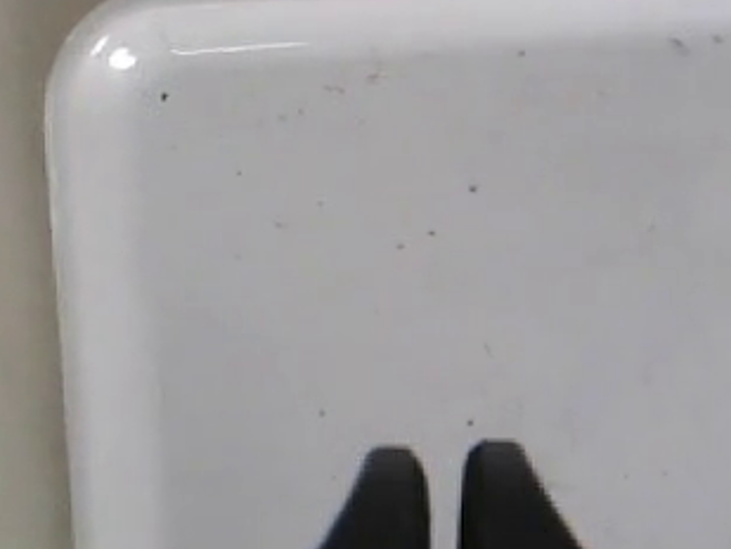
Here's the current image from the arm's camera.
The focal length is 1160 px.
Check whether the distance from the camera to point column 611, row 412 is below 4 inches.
no
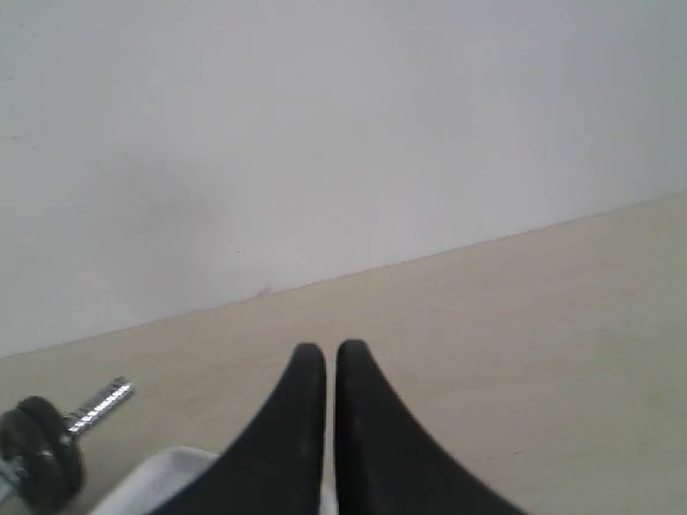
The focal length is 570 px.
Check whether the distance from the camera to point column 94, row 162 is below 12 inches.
no
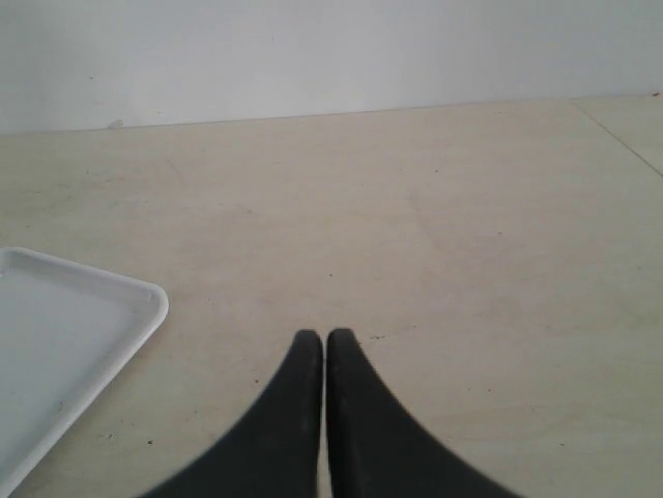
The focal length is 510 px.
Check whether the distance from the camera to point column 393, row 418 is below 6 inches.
yes
